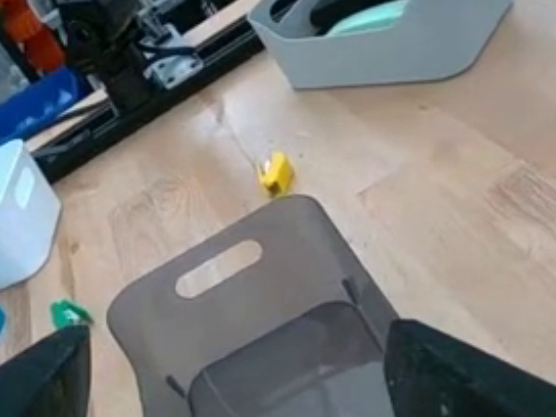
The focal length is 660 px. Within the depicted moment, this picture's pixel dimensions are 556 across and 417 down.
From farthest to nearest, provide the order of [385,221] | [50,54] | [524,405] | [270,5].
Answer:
[50,54], [270,5], [385,221], [524,405]

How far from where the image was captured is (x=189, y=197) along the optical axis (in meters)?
0.587

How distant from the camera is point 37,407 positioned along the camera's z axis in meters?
0.073

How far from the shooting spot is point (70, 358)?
0.086 m

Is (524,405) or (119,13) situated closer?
(524,405)

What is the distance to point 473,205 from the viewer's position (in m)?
0.440

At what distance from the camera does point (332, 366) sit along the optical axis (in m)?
0.386

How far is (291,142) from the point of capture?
23.07 inches

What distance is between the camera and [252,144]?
24.10 inches

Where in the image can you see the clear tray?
(276, 399)

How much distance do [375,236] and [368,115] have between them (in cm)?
14.4

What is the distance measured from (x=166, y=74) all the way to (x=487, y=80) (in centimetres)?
36.4

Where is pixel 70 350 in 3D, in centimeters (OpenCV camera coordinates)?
(-2.9, 2.0, 8.8)

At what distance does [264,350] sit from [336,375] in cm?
5.3

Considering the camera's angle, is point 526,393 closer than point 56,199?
Yes

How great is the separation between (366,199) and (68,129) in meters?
0.431

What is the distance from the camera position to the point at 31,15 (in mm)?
2492

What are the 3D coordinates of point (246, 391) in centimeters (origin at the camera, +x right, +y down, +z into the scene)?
(-2.0, 11.0, 39.6)
